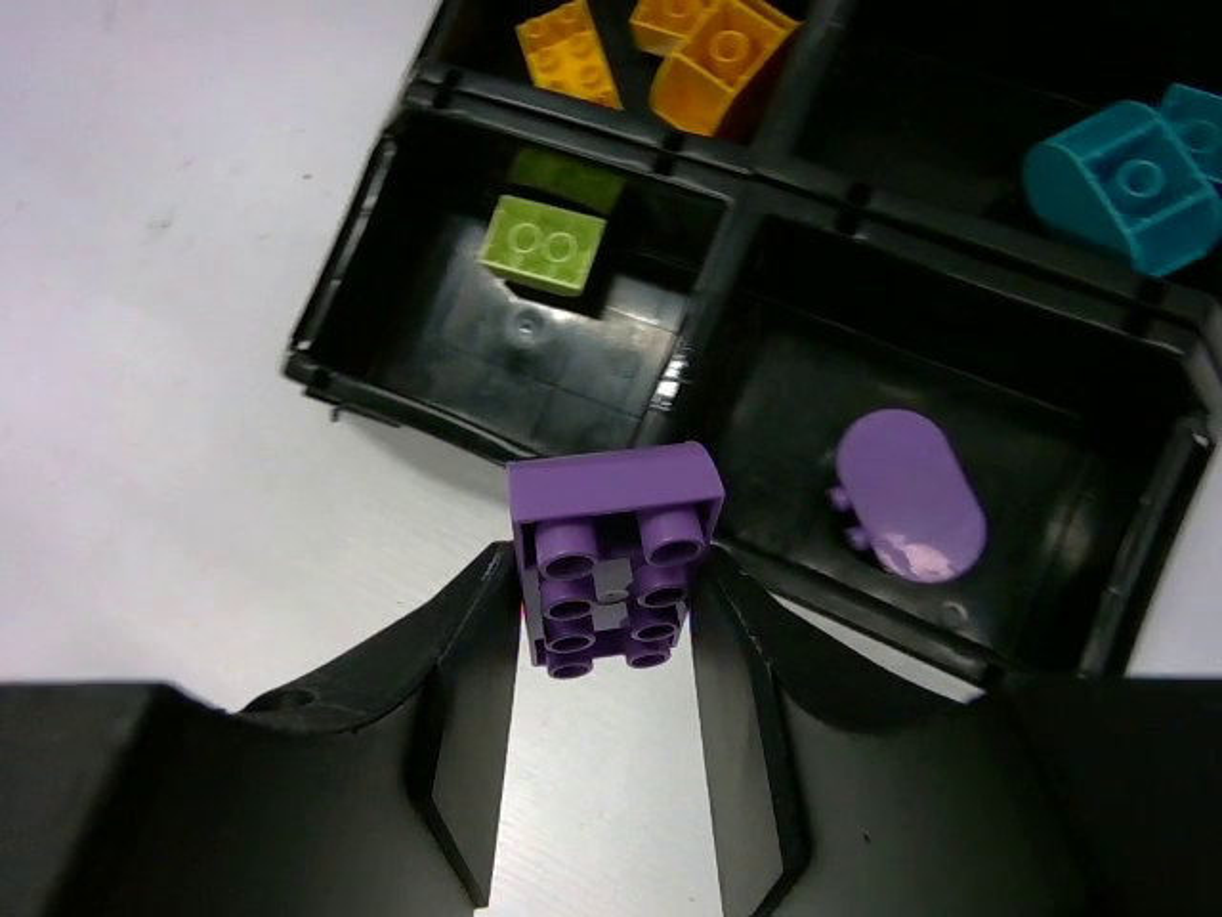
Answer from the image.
Would a 10 cm slot accommodate the green brick located at (x=541, y=247) widthwise? Answer yes or no.
Yes
Distance, the purple brick located at (x=613, y=526) to the green brick located at (x=541, y=247), in cm?
~22.2 cm
distance from camera to the black four-compartment tray located at (x=760, y=306), in cm?
~31.6 cm
How far away does the purple brick located at (x=613, y=526) sit from the point where this was shot, in cm?
~12.3 cm
